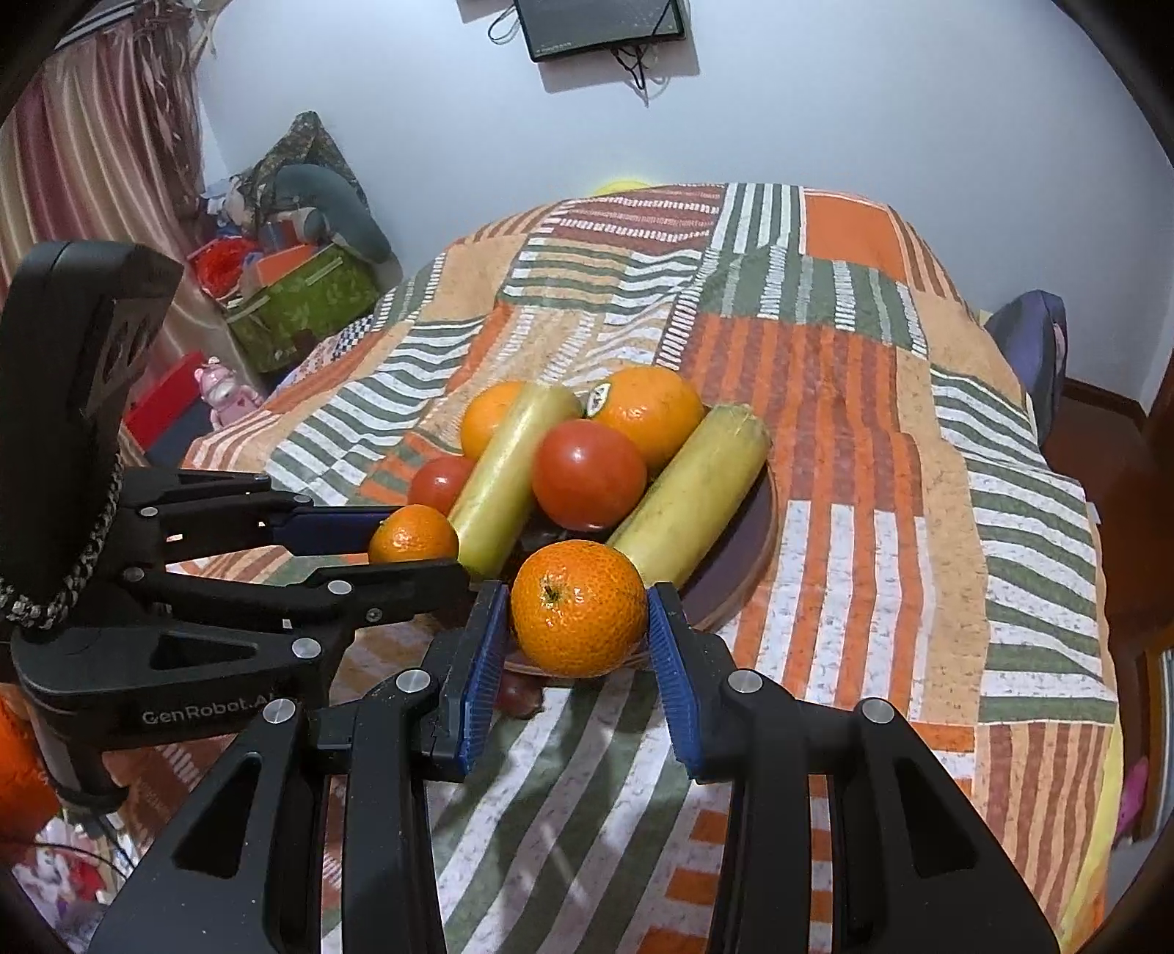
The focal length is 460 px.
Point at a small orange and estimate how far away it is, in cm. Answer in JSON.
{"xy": [577, 597], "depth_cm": 10.4}
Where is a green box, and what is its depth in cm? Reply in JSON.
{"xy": [332, 289], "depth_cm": 128.7}
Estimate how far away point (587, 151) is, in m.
0.990
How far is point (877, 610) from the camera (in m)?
0.157
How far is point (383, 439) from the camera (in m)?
0.366
